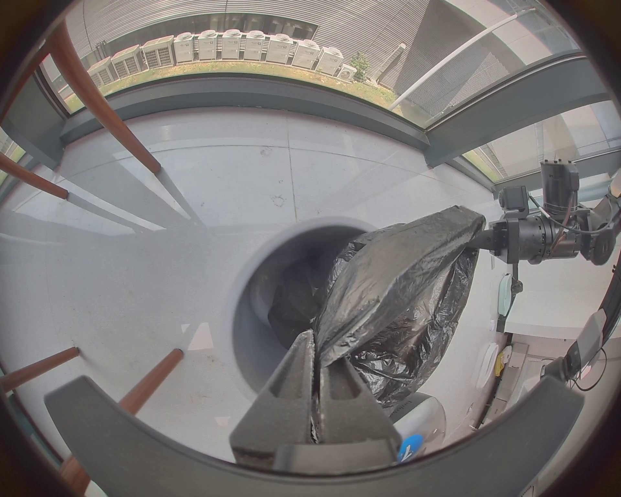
**Does the spot at <343, 106> appear deeper in the image than the spot at <239, 181>?
Options: No | Yes**
Yes

**Distance of the spot at <201, 143> from the lens?
Options: 314 mm | 211 mm**
314 mm

**Tell me how far into the scene the spot at <317, 194> sits, measured from the camera.
Options: 409 mm | 615 mm | 181 mm | 272 mm**
409 mm

**Compare the spot at <277, 171> with the spot at <195, 289>: which one is closer to the camera?
Options: the spot at <195, 289> | the spot at <277, 171>**
the spot at <195, 289>

**Q: distance between the spot at <195, 289> and the spot at <343, 106>?
Options: 635 mm | 382 mm**
635 mm

**how far away is the spot at <239, 181> from the spot at <226, 389>
Options: 474 mm | 265 mm**
474 mm

**The spot at <226, 389> is how far from the camera?
Options: 28 mm | 61 mm | 287 mm | 132 mm**
287 mm

